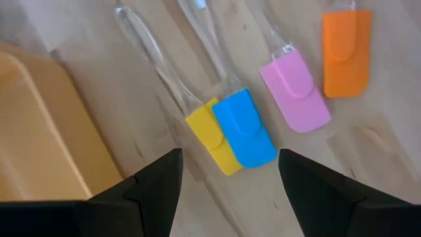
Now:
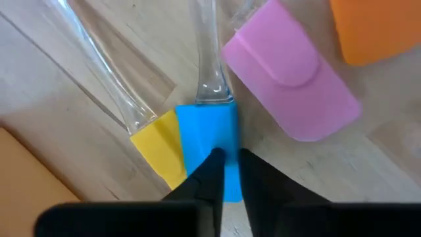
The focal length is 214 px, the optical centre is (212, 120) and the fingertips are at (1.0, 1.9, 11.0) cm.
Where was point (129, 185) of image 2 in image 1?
[156, 142]
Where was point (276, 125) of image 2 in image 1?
[283, 119]
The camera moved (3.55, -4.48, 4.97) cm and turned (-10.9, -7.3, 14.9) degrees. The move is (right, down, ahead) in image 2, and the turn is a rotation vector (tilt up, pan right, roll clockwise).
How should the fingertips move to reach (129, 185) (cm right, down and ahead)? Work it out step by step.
Same point in image 1: (156, 142)
Lens distortion: small
Corrected for the turn = (156, 142) rotated by (10.9, 7.3, -14.9) degrees = (186, 111)
Disparity in y = 111 - 185 = -74 px
Pixels from centre = 111 - 120 = -9 px
Depth = (focal length × move down - pixels from centre × move ahead) / disparity = (214 × (-4.48) - (-9) × 4.97) / (-74) = (-958.72 - (-44.73)) / (-74) = -913.99 / (-74) = 12.4 cm
Right of the camera = (x - centre x) × depth / focal length = (129 - 212) × 12.4 / 214 = -4.8 cm
Down from the camera = (y - centre y) × depth / focal length = (185 - 120) × 12.4 / 214 = 3.8 cm
Offset = (right, down, depth) - fingertips = (-4.8, 3.8, 12.4) - (1.0, 1.9, 11.0) = (-5.8, 1.9, 1.4) cm
Is that point where the fingertips would close? no
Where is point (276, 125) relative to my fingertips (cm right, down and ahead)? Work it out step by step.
Same point in image 1: (283, 119)
Lens distortion: small
Corrected for the turn = (283, 119) rotated by (10.9, 7.3, -14.9) degrees = (309, 53)
Disparity in y = 53 - 125 = -72 px
Pixels from centre = 53 - 120 = -67 px
Depth = (focal length × move down - pixels from centre × move ahead) / disparity = (214 × (-4.48) - (-67) × 4.97) / (-72) = (-958.72 - (-332.99)) / (-72) = -625.73 / (-72) = 8.7 cm
Right of the camera = (x - centre x) × depth / focal length = (276 - 212) × 8.7 / 214 = 2.6 cm
Down from the camera = (y - centre y) × depth / focal length = (125 - 120) × 8.7 / 214 = 0.2 cm
Offset = (right, down, depth) - fingertips = (2.6, 0.2, 8.7) - (1.0, 1.9, 11.0) = (1.6, -1.7, -2.3) cm
Is that point where the fingertips would close? no
